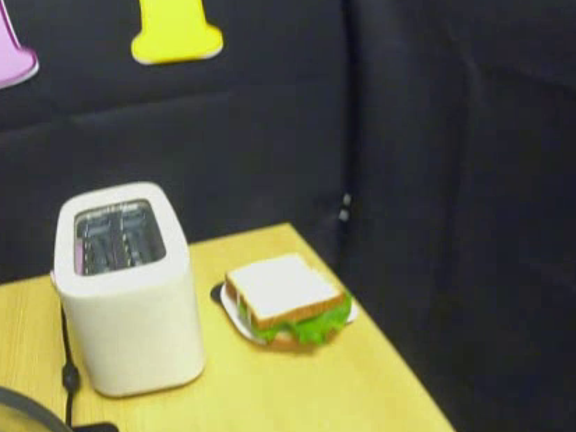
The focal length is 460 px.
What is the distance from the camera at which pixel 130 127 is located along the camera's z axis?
0.749 metres

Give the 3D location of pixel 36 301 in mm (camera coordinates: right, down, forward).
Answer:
(-364, 143, 573)

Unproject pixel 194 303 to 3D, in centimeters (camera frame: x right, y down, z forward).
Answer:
(-8.6, 9.3, 40.8)

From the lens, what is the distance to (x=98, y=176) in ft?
2.479

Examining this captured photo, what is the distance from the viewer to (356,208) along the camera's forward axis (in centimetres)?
105.0

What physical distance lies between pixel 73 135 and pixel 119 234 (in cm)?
37.1

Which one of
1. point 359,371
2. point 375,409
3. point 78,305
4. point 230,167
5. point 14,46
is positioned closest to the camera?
point 78,305

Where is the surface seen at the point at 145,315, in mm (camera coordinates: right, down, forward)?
(-123, 100, 372)

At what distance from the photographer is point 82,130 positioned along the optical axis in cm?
70.8

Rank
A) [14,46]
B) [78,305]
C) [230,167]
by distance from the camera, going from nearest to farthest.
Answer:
[78,305]
[14,46]
[230,167]

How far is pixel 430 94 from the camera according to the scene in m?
0.828

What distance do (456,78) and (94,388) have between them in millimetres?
823

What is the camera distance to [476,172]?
81.7cm

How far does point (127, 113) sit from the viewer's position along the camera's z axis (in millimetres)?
737

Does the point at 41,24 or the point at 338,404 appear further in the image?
the point at 41,24

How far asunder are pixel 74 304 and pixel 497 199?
76.1 centimetres

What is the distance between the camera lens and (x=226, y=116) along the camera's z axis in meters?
0.832

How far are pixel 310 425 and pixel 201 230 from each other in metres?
0.593

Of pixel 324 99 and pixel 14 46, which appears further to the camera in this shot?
pixel 324 99

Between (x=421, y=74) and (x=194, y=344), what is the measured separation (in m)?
0.713

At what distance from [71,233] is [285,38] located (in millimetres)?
617

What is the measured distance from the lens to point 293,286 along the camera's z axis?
520 millimetres
